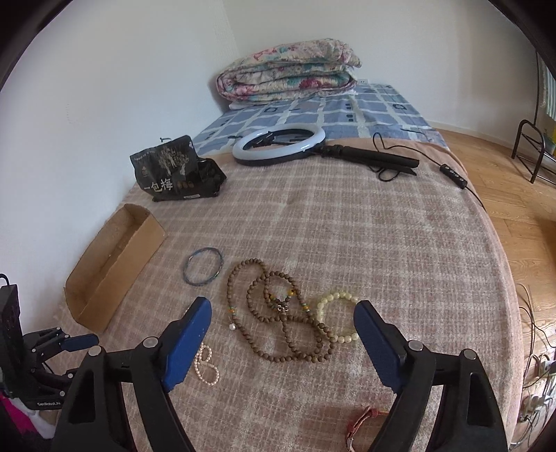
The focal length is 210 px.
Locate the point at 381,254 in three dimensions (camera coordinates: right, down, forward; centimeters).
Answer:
(13.2, 1.7, 25.7)

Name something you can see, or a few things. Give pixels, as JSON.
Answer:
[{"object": "yellow bead bracelet", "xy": [338, 318]}]

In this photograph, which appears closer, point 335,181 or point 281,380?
point 281,380

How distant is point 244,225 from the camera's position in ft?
1.149

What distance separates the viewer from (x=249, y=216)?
1.189ft

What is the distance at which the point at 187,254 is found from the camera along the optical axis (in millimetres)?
341

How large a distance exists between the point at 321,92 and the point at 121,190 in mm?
986

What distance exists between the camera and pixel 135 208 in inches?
15.42

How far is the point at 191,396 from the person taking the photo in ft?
0.621

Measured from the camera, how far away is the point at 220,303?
26.6cm

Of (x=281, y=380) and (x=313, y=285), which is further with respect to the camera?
(x=313, y=285)

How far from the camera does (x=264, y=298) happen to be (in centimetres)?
25.3

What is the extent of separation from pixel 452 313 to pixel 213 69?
1412 mm

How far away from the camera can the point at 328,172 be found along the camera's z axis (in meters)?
0.399

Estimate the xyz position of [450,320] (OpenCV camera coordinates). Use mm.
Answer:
(198, 91, 176)

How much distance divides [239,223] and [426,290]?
299mm

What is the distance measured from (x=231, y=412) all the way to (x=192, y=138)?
1046 mm

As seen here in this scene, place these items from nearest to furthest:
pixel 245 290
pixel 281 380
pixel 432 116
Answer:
pixel 281 380, pixel 245 290, pixel 432 116
